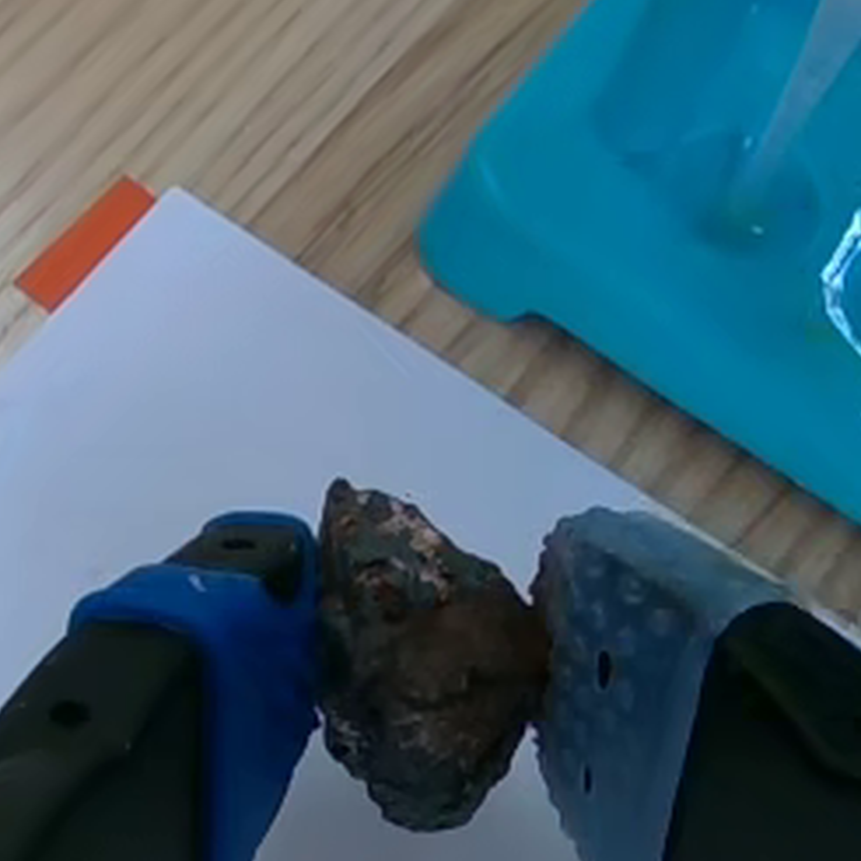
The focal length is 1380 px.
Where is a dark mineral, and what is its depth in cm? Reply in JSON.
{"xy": [439, 656], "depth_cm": 11.7}
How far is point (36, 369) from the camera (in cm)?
14.5
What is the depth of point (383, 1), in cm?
16.9
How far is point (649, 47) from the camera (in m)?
0.13
